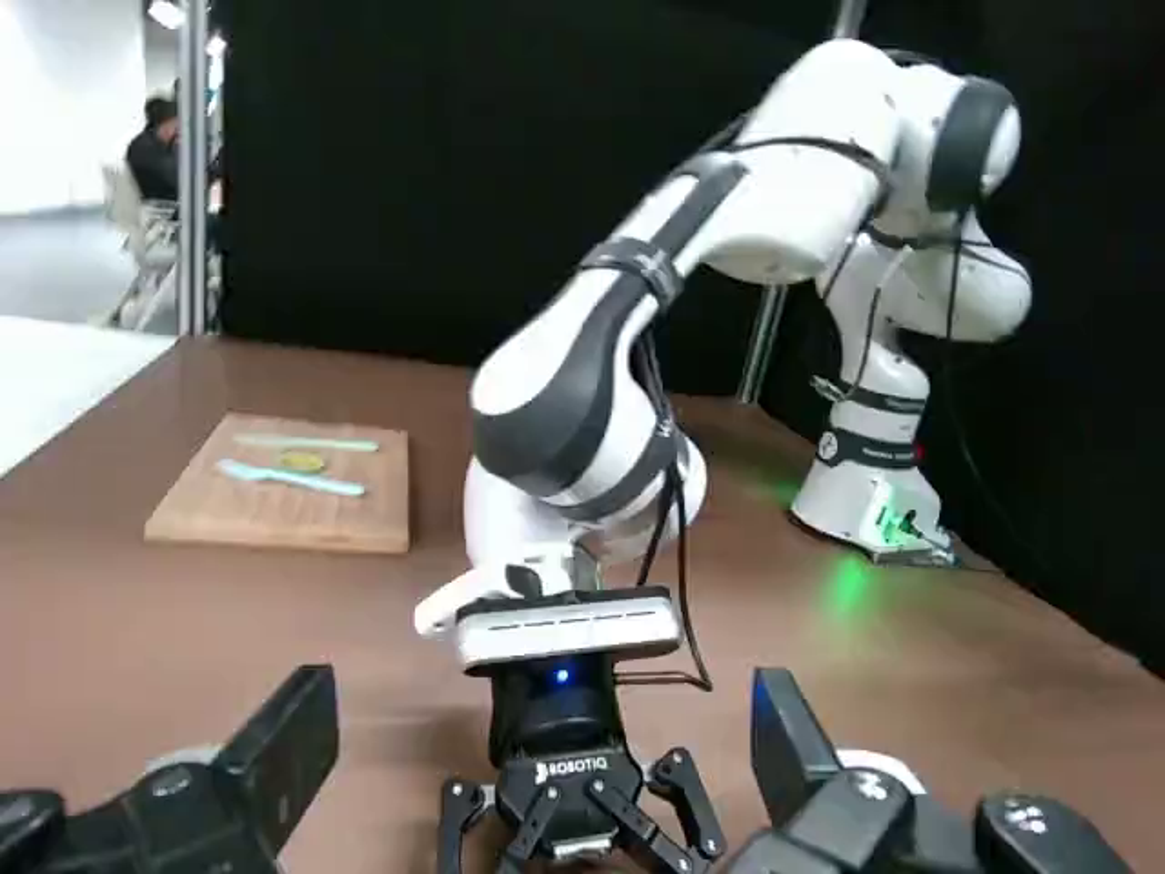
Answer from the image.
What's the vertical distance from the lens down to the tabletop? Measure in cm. 36.5
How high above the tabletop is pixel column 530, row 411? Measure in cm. 24.9
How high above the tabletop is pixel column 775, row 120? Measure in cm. 43.7
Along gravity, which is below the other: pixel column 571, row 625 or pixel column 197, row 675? pixel column 197, row 675
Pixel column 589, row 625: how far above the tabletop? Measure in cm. 15.6
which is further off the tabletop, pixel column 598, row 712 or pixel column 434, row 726 pixel column 598, row 712
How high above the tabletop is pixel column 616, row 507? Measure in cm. 19.1
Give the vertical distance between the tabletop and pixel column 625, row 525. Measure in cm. 17.3
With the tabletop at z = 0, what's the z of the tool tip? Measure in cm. 26.5
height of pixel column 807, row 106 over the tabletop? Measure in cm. 45.0
